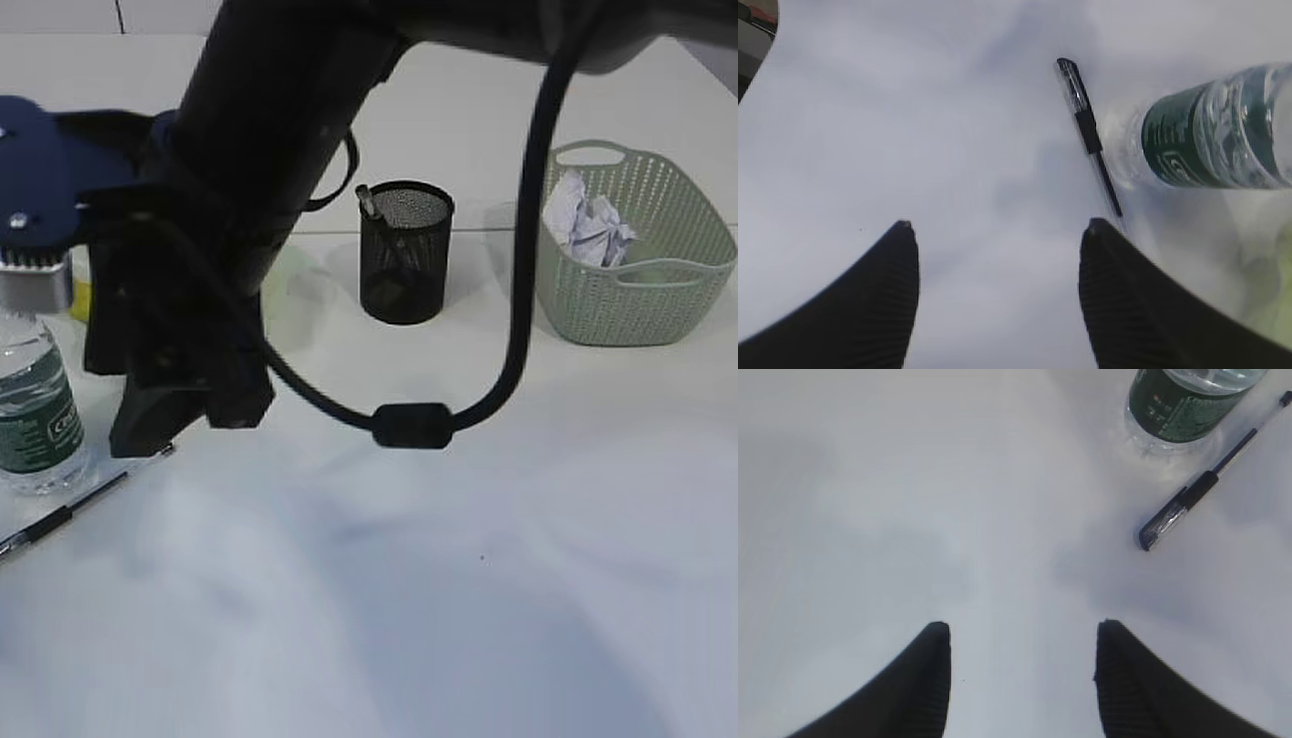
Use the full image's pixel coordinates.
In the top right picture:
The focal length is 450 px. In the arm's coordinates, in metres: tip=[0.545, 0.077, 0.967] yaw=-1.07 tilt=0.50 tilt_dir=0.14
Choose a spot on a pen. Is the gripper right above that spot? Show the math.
Pen: at (1087, 133)
Where the gripper would land: (942, 188)
Offset right in the picture ≈ 0.101 m
Offset up in the picture ≈ 0.036 m
Picture right, in the arm's axes = (cos(yaw), sin(yaw)) = (cos(-1.07), sin(-1.07)) = (0.480, -0.877)
Picture up, in the arm's axes = (-sin(yaw), cos(yaw)) = (0.877, 0.480)
Move = offset right × picture right + offset up × picture up = 0.101 × (0.480, -0.877) + 0.036 × (0.877, 0.480) = (0.080, -0.071) m
New position = tip + move = (0.545, 0.077) + (0.080, -0.071) = (0.625, 0.006) m
Distance to move = √(0.080² + (-0.071)²) = 0.107 m
Lined up (within 0.02 m)? 0.107 ≥ 0.02, so no
